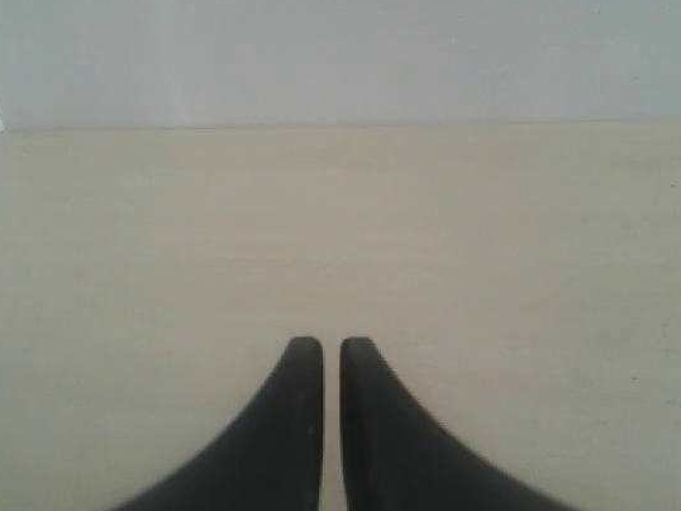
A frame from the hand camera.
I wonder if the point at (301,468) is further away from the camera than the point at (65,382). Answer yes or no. no
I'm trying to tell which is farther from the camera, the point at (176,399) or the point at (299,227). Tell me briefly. That's the point at (299,227).
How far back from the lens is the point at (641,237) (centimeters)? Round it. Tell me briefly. That's 46 cm.
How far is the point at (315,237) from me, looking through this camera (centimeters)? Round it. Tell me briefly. The depth is 47 cm.
